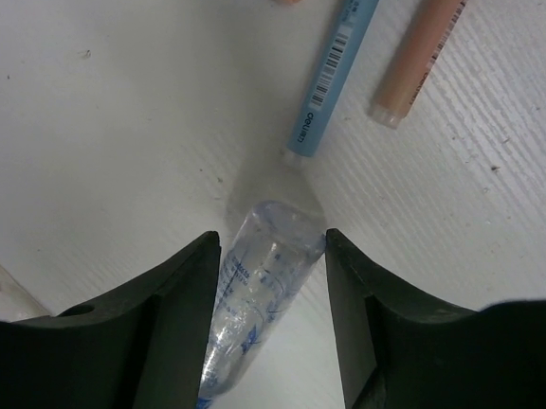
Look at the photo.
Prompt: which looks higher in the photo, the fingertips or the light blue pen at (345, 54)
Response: the light blue pen at (345, 54)

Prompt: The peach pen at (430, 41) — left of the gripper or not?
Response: no

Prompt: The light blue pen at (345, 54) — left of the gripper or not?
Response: no

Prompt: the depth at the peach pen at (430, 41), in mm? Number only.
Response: 121

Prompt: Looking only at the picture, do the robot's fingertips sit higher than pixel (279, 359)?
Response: yes

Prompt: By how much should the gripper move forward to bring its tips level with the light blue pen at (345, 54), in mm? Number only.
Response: 34

